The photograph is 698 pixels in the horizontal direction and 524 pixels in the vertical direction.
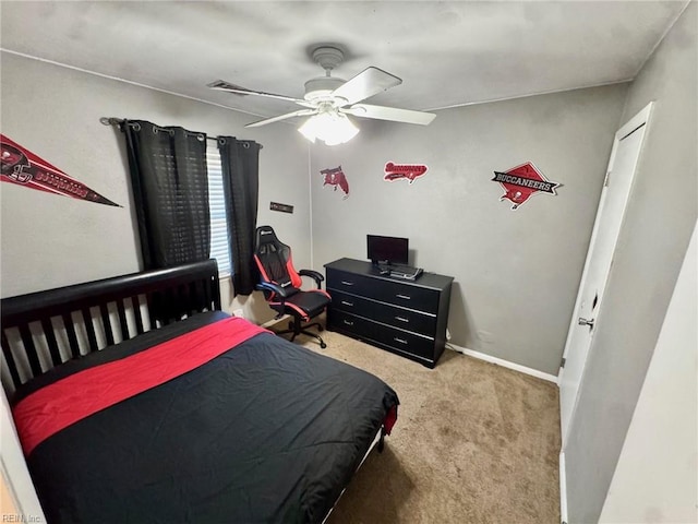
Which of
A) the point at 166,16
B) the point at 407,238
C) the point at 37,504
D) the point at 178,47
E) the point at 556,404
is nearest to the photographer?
the point at 37,504

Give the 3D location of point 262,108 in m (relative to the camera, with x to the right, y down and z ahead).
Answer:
(-0.85, -1.50, 2.83)

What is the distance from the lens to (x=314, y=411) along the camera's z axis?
154cm

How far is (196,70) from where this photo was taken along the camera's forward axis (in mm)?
1902

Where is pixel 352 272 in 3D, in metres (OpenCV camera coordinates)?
(0.04, 0.11, 3.09)

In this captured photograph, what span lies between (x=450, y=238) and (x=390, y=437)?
1844 mm

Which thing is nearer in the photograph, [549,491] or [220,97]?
[549,491]

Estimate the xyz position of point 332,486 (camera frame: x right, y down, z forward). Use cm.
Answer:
(-7, 95, 123)

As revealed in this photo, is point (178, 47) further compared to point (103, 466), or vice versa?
point (178, 47)

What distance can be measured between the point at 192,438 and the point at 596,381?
199cm

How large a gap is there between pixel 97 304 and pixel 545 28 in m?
3.14

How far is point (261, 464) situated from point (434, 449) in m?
1.24

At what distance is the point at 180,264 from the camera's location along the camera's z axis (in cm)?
252

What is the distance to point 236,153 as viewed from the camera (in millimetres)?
2828

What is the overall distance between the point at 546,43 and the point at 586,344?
1.72 meters

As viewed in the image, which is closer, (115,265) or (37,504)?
(37,504)

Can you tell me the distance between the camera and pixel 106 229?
2164mm

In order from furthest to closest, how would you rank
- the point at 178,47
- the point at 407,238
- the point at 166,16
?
the point at 407,238, the point at 178,47, the point at 166,16

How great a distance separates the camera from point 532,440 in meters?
2.02

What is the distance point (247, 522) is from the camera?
1055 mm

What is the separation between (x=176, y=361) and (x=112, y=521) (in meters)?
0.97

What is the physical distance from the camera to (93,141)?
2031 mm

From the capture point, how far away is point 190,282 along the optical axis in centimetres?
259
